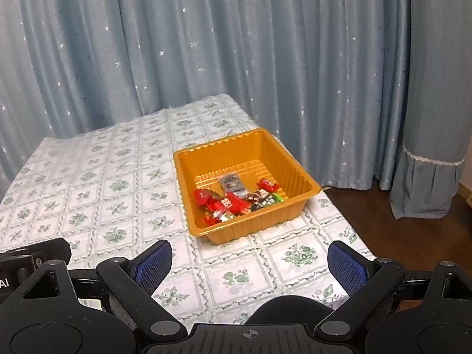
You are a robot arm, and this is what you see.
Query: Relative to the camera, what is the 3D location of the red snack packet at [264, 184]? Give three values in mm along the axes x right, y down, z forward.
Result: [31, 17, 563]
